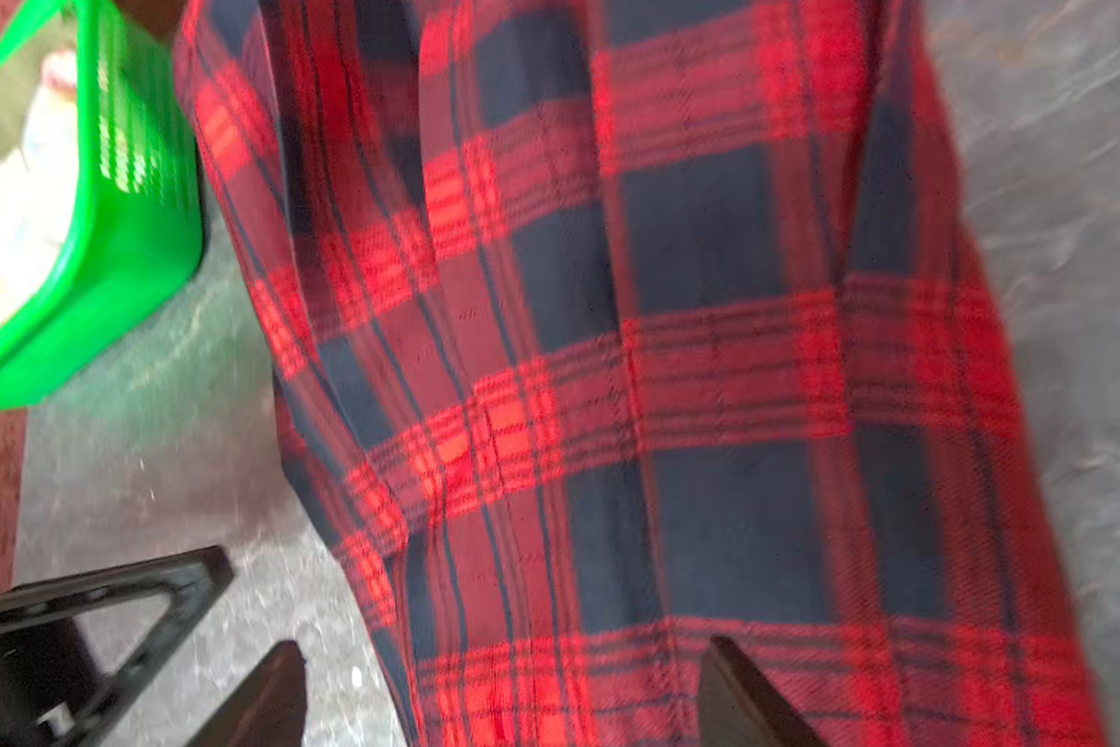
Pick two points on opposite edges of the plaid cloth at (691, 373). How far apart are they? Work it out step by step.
True span ≈ 25.5 cm
Endpoints: (284, 463), (993, 308)
Apparent span = √((993 - 284)² + (463 - 308)²) = 726 px
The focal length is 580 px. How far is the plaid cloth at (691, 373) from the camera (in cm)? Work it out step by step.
Depth = focal length × true span / apparent span = 580 × 25.5 / 726 = 20.4 cm
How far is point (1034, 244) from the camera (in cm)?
17.2
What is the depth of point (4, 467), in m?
0.610
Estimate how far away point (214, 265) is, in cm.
42.6
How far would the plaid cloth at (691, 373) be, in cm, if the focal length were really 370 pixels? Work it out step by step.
Depth = focal length × true span / apparent span = 370 × 25.5 / 726 = 13.0 cm
